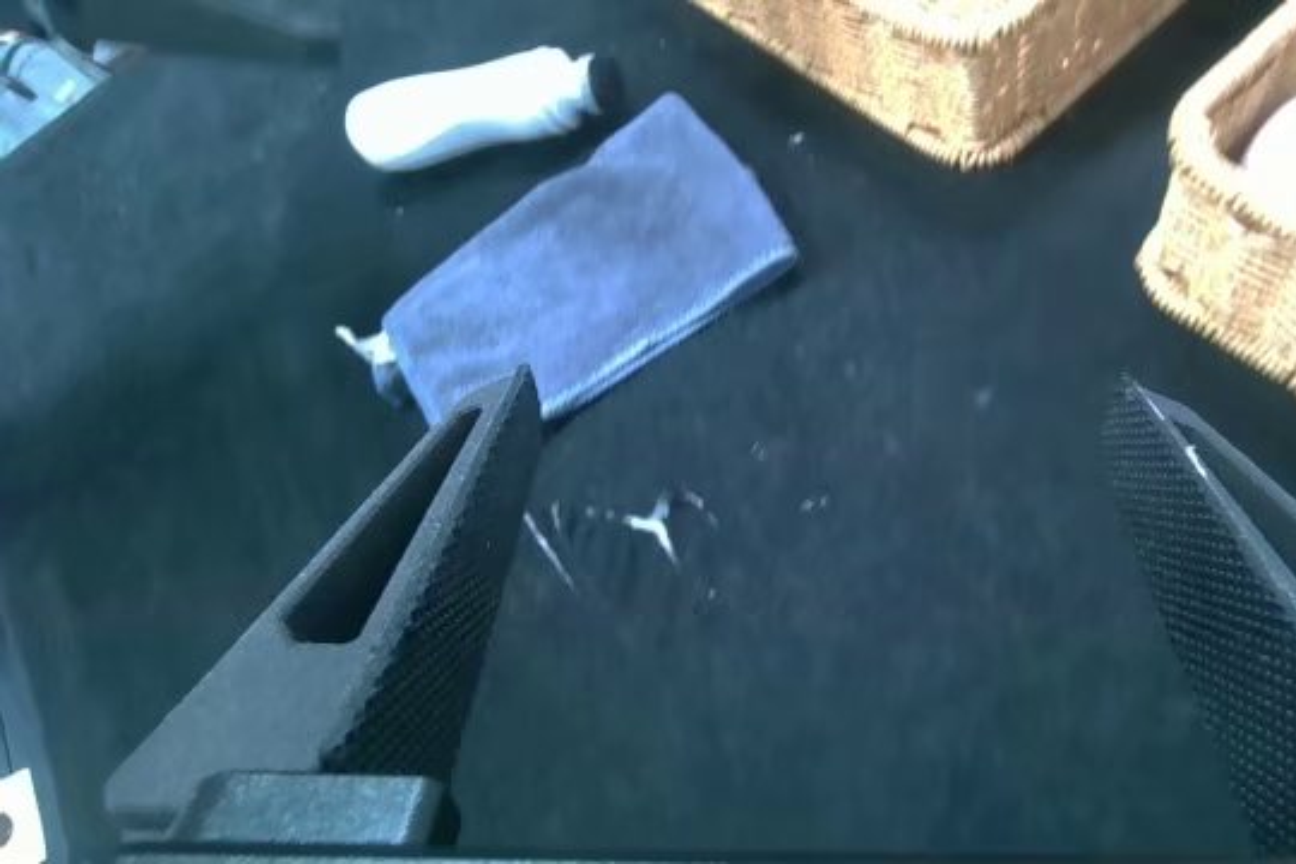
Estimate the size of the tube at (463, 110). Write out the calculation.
Real size ≈ 14.6 cm
Edge pixels: (349, 139), (617, 73)
Size in the image = √((617 − 349)² + (139 − 73)²) = 276 px
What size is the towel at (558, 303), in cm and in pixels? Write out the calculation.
Real size ≈ 17.1 cm
Edge pixels: (418, 404), (747, 168)
Size in the image = √((747 − 418)² + (404 − 168)²) = 405 px
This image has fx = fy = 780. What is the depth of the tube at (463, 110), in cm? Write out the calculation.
Depth = focal length × real size ÷ size in the image = 780 × 14.6 ÷ 276 = 41.3 cm
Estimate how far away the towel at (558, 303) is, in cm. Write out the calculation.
Depth = focal length × real size ÷ size in the image = 780 × 17.1 ÷ 405 = 32.9 cm
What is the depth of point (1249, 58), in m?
0.23
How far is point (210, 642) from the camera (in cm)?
33.1
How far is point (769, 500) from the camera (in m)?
0.29
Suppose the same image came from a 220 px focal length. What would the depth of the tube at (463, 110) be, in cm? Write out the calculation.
Depth = focal length × real size ÷ size in the image = 220 × 14.6 ÷ 276 = 11.6 cm
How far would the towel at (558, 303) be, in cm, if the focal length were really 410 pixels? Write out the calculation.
Depth = focal length × real size ÷ size in the image = 410 × 17.1 ÷ 405 = 17.3 cm
